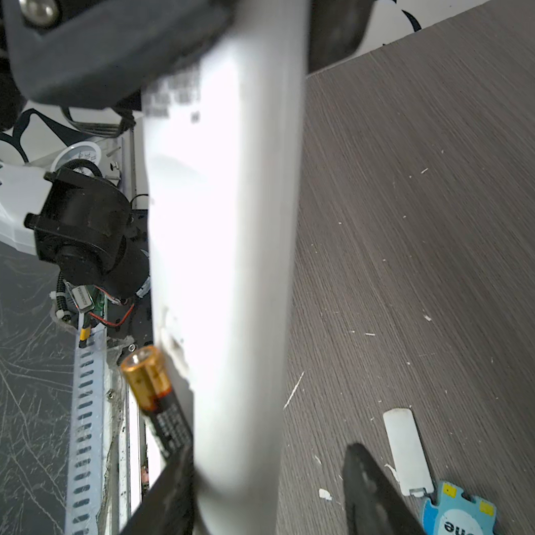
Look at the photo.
If a person looks straight into the lens, is the battery near (144, 366) on their left side relative to the blue owl block near (458, 522)?
no
Shifting the battery near (144, 366) which way, left or right in the camera view, would widen the horizontal gap between it and the blue owl block near (458, 522)?
left
Pulled directly away from the camera, would the battery near (144, 366) lead the way ahead of the blue owl block near (458, 522)?
no
Scanning this photo from bottom to top, which of the battery near (144, 366) or the blue owl block near (458, 522) do you reach last?
the battery
